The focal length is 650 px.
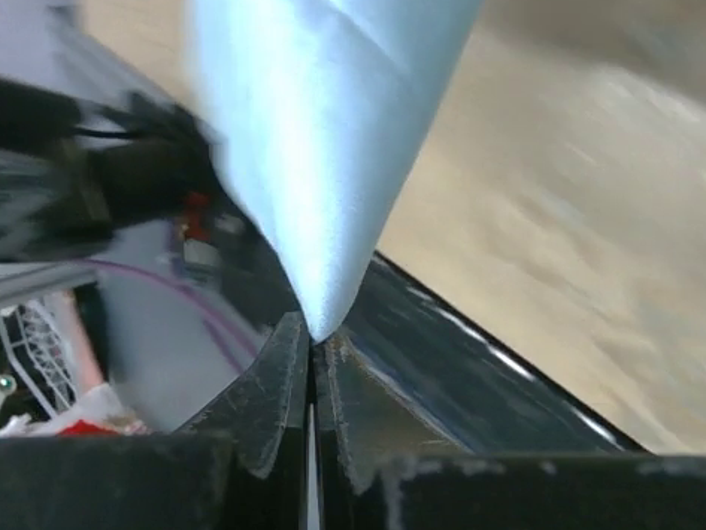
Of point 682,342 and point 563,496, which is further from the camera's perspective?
point 682,342

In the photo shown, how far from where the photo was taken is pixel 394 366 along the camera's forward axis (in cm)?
36.0

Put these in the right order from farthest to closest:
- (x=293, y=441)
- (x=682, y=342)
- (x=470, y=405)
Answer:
(x=470, y=405)
(x=682, y=342)
(x=293, y=441)

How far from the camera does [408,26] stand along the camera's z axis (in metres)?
0.15

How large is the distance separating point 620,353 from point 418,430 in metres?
0.19

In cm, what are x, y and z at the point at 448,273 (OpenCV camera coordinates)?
(4.5, 0.4, 31.1)

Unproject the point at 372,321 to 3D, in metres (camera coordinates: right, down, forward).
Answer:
(0.010, 0.031, 0.363)

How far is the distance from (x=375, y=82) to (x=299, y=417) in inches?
3.30

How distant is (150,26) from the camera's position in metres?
0.48

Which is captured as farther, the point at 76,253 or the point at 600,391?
the point at 76,253

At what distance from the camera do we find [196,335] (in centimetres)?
58.6

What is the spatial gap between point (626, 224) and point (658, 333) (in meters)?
0.04

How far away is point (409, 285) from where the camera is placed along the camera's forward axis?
331 millimetres

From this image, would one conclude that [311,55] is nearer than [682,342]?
Yes

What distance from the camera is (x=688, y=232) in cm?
21.5

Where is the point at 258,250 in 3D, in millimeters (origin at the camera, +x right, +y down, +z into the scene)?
(-65, -10, 440)

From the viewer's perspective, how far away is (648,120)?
0.21 meters

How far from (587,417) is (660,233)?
0.283ft

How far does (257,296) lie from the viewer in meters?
0.46

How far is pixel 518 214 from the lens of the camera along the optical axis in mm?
266

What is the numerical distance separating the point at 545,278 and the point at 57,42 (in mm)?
591

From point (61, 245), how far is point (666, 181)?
353 millimetres

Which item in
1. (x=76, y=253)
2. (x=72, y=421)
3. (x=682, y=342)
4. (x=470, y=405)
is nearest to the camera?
(x=682, y=342)
